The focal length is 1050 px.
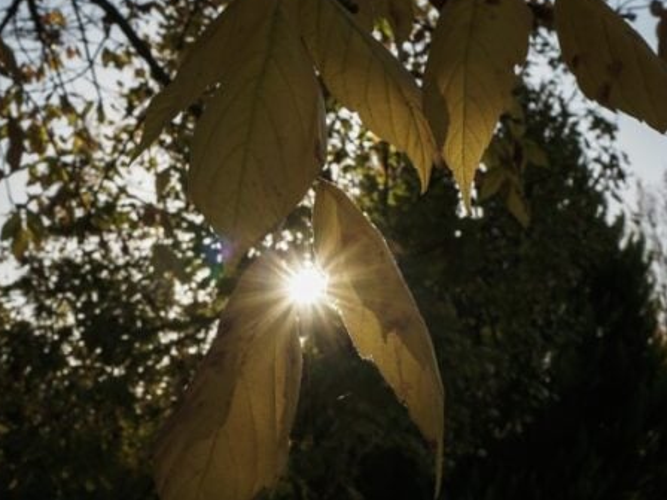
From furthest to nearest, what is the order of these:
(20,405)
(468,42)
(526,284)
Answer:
1. (526,284)
2. (20,405)
3. (468,42)

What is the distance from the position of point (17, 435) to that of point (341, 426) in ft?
7.85

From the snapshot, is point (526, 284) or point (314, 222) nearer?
point (314, 222)

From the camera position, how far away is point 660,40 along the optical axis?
2325mm

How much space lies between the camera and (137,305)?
8230 mm

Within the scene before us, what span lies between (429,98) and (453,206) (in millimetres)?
7507

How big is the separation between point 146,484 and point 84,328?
5.08 ft

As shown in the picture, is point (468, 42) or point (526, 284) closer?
point (468, 42)

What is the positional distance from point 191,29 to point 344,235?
624cm

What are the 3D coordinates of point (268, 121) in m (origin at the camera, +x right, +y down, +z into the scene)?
(-0.04, -0.08, 0.62)

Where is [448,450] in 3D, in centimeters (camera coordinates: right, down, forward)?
(116, 202, 1061)

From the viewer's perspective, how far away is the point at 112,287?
8362mm

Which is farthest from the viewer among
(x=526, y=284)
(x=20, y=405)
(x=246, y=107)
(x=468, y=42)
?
(x=526, y=284)

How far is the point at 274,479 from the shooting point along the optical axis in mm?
684

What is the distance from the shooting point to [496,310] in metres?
9.69

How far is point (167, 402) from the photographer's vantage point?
824 cm

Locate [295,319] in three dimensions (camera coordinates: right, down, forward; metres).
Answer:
(-0.03, 0.05, 0.69)

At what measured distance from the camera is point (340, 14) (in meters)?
0.74

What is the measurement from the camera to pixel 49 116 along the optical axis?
6.36m

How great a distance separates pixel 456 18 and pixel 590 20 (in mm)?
101

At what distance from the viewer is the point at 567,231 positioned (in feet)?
32.7

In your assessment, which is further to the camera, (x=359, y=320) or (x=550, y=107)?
(x=550, y=107)

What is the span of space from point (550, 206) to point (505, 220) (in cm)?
46
